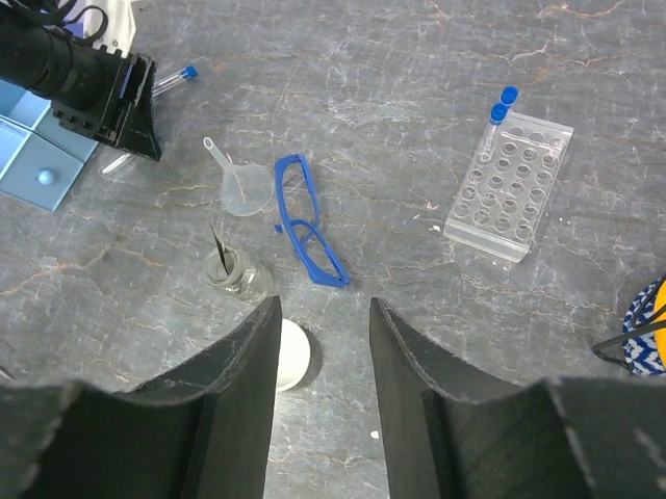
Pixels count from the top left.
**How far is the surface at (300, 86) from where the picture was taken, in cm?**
About 49.0 cm

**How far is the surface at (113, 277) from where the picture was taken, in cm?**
About 45.7 cm

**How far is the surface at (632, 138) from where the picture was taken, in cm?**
About 39.9 cm

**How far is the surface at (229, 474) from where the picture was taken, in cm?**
About 7.2 cm

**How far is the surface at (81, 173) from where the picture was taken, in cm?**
About 51.1 cm

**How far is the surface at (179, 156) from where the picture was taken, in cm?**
About 49.2 cm

